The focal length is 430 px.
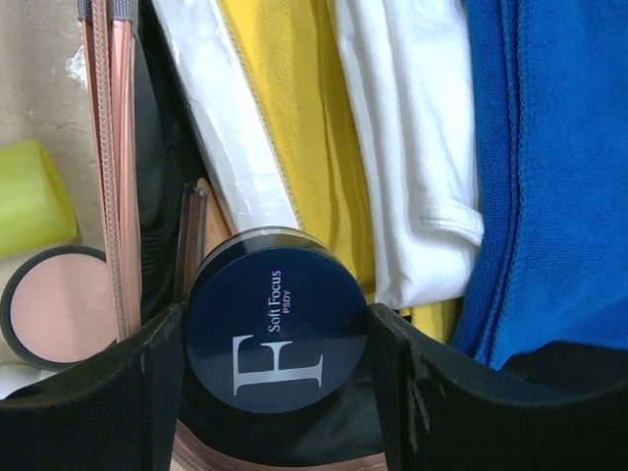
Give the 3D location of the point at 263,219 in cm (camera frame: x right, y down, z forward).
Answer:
(-2.3, -0.7, 19.2)

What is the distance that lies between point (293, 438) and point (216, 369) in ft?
0.206

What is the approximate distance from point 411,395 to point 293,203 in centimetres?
11.5

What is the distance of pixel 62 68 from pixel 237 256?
0.522 ft

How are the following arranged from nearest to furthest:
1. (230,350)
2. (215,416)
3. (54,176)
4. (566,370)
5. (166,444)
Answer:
(166,444)
(230,350)
(215,416)
(54,176)
(566,370)

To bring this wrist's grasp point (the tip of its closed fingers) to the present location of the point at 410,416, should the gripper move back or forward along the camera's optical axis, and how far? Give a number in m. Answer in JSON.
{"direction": "back", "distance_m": 0.047}

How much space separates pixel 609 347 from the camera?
0.255m

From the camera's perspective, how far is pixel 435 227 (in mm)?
162

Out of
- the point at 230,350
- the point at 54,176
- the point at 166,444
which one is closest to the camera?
the point at 166,444

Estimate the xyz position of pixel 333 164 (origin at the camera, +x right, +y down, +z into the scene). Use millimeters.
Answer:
(8, -32, 195)

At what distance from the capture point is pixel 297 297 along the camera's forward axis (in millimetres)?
140

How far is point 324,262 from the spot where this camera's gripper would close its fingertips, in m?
0.026

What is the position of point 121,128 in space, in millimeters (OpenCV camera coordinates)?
(-57, -32, 122)

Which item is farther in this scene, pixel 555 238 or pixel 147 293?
pixel 555 238

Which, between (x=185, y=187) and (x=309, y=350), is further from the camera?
(x=185, y=187)

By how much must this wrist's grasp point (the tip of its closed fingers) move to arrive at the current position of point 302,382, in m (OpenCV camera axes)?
(0.008, 0.023, 0.001)

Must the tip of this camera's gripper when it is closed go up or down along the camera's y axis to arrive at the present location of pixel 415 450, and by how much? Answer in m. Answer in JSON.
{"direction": "down", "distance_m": 0.021}

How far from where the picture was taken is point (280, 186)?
19.4cm

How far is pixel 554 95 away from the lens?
0.175 meters

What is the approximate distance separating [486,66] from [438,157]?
0.144 feet

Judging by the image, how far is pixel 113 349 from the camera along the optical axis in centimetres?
9.5

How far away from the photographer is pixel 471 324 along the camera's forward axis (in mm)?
185

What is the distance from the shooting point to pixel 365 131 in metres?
0.171

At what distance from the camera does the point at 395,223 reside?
0.167m

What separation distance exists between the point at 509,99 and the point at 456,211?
0.048 metres

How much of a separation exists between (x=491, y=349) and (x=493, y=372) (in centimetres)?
11.2

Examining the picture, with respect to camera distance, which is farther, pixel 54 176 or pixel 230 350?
pixel 54 176
